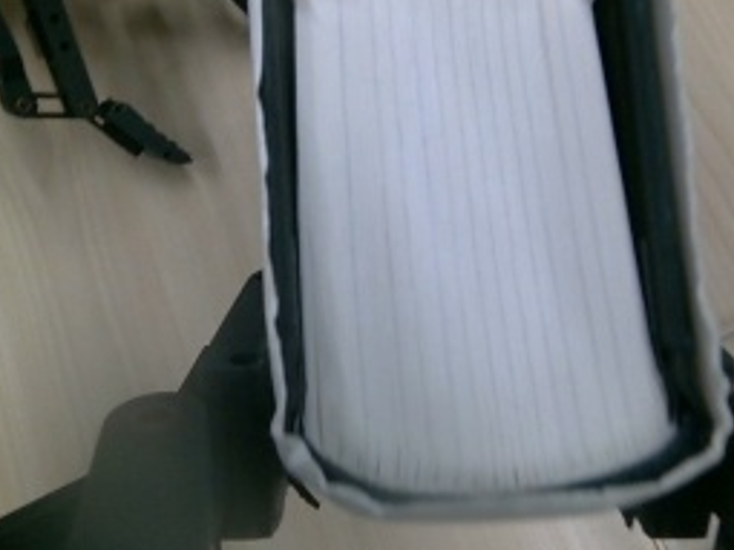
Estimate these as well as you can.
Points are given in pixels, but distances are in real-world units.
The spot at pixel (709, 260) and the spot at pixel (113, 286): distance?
Close to 263 millimeters.
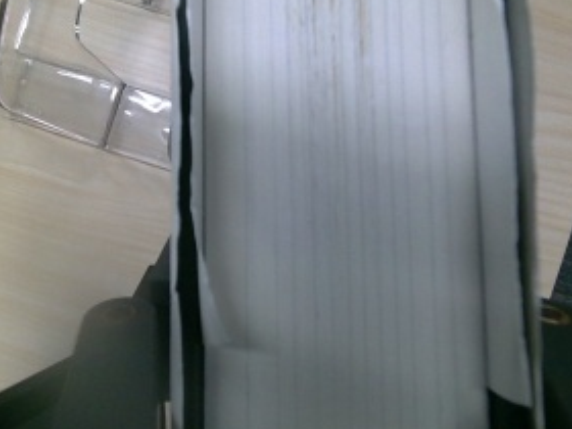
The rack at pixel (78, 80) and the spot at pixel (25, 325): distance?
Close to 174 millimeters.
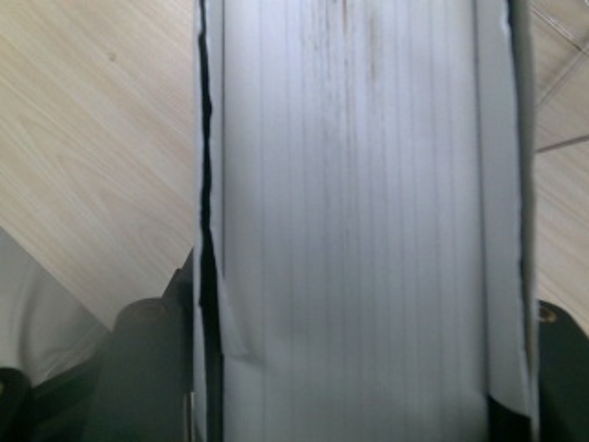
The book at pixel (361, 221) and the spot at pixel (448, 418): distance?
Close to 35 millimeters.
